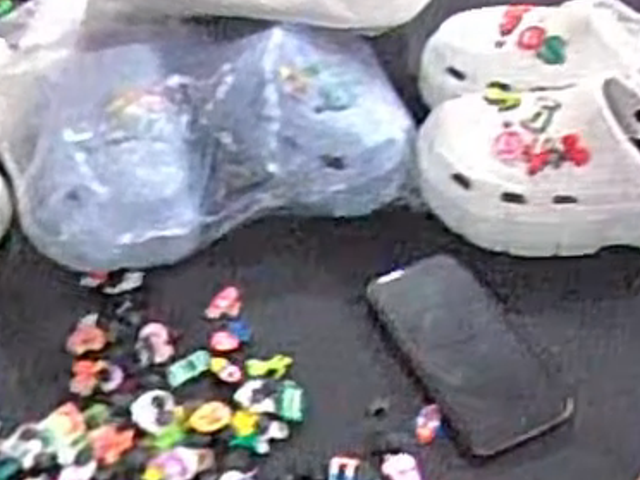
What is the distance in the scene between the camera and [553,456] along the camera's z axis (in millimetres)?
711

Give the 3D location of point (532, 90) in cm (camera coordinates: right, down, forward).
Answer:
(16.1, -11.4, 83.1)

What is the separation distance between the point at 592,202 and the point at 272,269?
23.7 centimetres

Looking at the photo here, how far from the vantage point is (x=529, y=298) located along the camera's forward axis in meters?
0.796

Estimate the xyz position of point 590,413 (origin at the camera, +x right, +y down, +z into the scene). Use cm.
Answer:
(17.9, 11.5, 71.9)

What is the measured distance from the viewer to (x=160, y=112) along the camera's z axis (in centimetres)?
77.1

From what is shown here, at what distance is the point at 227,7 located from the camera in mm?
831

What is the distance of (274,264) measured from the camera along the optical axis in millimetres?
812

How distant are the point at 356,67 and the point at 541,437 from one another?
0.316 meters

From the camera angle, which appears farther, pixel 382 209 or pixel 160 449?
pixel 382 209

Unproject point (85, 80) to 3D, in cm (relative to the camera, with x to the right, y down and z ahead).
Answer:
(-16.3, -11.1, 77.0)

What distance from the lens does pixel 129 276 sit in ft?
2.629

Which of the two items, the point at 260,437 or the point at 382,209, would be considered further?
the point at 382,209

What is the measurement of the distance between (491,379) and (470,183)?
147 mm

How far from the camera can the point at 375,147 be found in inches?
32.20

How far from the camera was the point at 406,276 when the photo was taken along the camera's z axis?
2.639 feet

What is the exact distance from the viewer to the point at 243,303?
0.794 meters

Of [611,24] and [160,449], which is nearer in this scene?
[160,449]

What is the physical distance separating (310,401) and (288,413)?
0.018 metres

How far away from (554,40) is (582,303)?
209mm

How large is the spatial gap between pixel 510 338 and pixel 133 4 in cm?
38.3
